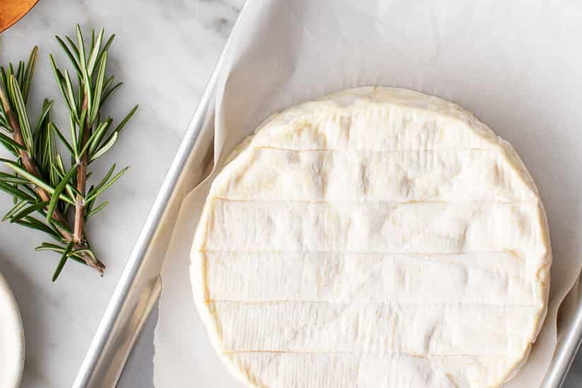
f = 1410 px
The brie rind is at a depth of 48.0 centimetres.
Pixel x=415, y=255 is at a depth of 47.9 centimetres.
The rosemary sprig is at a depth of 54.6 centimetres.
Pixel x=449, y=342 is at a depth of 48.1 centimetres.
